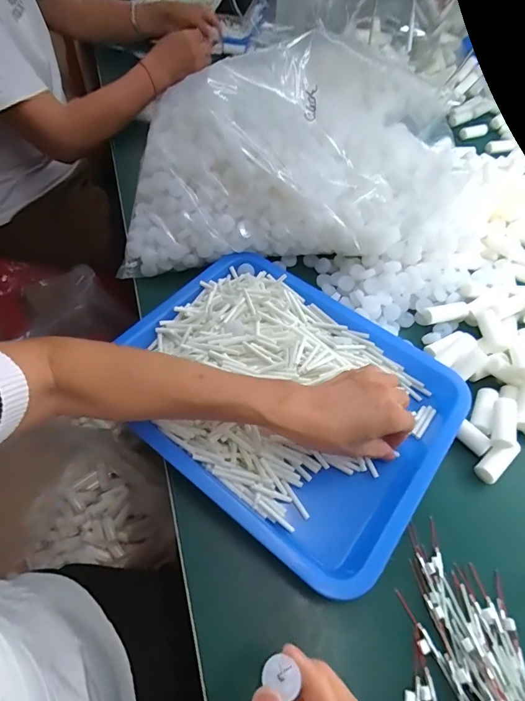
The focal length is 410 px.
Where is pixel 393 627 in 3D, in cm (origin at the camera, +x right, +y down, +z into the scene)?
(10.5, 22.2, 32.7)

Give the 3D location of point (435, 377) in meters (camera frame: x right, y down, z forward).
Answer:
(0.188, 0.029, 0.444)

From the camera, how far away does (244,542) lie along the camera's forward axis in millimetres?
363

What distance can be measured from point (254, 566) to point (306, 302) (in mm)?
288

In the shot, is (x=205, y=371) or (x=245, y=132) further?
(x=245, y=132)

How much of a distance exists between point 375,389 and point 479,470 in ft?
0.474

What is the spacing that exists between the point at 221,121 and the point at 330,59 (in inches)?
15.03

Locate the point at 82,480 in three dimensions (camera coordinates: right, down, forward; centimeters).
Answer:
(-38.9, 28.0, 88.5)

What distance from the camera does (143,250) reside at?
49.9 centimetres

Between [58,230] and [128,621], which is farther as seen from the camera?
[58,230]

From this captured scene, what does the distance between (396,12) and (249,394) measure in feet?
3.370

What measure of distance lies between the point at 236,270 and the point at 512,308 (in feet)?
1.120

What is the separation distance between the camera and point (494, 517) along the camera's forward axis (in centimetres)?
38.4

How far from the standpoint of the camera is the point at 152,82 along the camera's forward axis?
710 millimetres

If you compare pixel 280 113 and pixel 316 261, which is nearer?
pixel 280 113

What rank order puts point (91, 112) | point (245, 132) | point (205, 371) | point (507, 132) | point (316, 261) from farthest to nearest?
point (507, 132)
point (91, 112)
point (316, 261)
point (245, 132)
point (205, 371)

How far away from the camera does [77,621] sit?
0.380 metres

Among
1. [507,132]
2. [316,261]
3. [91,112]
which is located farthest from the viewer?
[507,132]

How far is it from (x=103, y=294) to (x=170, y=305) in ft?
1.315

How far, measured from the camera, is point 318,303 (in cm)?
49.2

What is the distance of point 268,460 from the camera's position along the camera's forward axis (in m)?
0.382

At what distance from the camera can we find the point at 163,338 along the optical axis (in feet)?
1.492

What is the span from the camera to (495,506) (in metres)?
0.391
